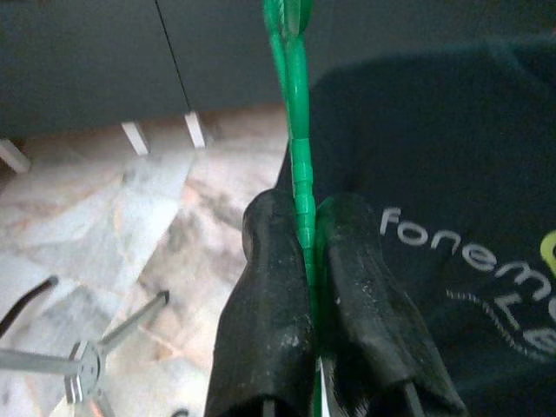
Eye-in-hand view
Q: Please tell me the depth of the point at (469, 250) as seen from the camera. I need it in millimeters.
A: 273 mm.
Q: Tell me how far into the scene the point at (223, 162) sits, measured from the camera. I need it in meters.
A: 1.093 m.
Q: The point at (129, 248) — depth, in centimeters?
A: 91.9 cm.
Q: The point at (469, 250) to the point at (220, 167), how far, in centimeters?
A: 88.9 cm.
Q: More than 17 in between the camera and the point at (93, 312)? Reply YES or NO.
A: YES.
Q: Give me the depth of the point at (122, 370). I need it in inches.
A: 29.1 in.
